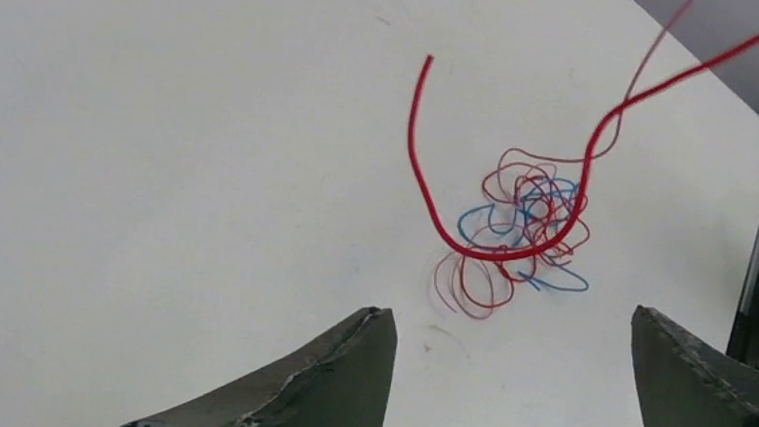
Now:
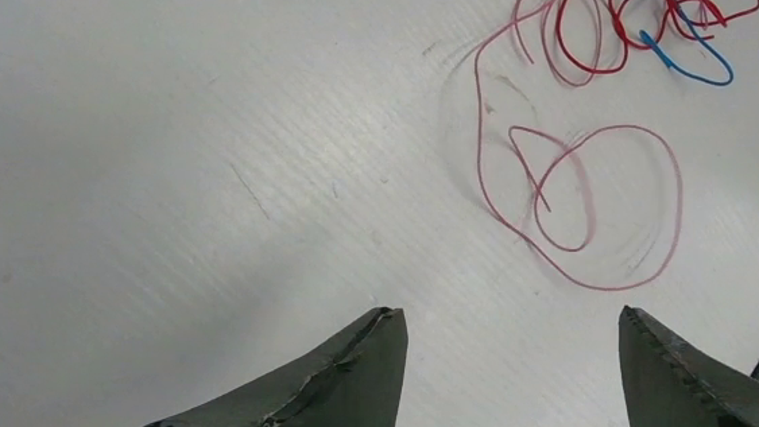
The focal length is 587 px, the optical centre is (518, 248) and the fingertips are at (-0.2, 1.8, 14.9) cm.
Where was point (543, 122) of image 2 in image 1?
[466, 347]
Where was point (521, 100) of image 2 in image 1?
[448, 337]
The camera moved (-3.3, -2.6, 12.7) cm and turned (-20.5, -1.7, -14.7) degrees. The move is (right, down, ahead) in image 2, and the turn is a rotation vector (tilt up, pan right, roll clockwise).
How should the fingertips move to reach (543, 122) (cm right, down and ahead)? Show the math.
Same point in image 1: (466, 347)
Lens distortion: small
Without the rotation = (466, 347) rotated by (20.5, 1.7, 14.7) degrees = (487, 123)
Parallax in x = 487 - 543 = -56 px
Pixels from centre = 487 - 518 = -31 px
Depth = (focal length * move right - pixels from centre * move ahead) / parallax = (587 * (-3.3) - (-31) * 12.7) / (-56) = (-1937.1 - (-393.7)) / (-56) = -1543.4 / (-56) = 27.6 cm
Right of the camera = (x - centre x) * depth / focal length = (543 - 518) * 27.6 / 587 = 1.2 cm
Down from the camera = (y - centre y) * depth / focal length = (122 - 248) * 27.6 / 587 = -5.9 cm
Offset = (right, down, depth) - fingertips = (1.2, -5.9, 27.6) - (-0.2, 1.8, 14.9) = (1.4, -7.7, 12.7) cm
Would closing now pinch that exact spot? no
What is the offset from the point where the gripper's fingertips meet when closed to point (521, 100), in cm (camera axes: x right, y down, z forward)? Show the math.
Same point in image 1: (448, 337)
Lens distortion: small
Without the rotation = (448, 337) rotated by (20.5, 1.7, 14.7) degrees = (471, 108)
Parallax in x = 471 - 521 = -50 px
Pixels from centre = 471 - 518 = -47 px
Depth = (focal length * move right - pixels from centre * move ahead) / parallax = (587 * (-3.3) - (-47) * 12.7) / (-50) = (-1937.1 - (-596.9)) / (-50) = -1340.2 / (-50) = 26.8 cm
Right of the camera = (x - centre x) * depth / focal length = (521 - 518) * 26.8 / 587 = 0.1 cm
Down from the camera = (y - centre y) * depth / focal length = (100 - 248) * 26.8 / 587 = -6.8 cm
Offset = (right, down, depth) - fingertips = (0.1, -6.8, 26.8) - (-0.2, 1.8, 14.9) = (0.3, -8.6, 11.9) cm
Would closing now pinch that exact spot? no
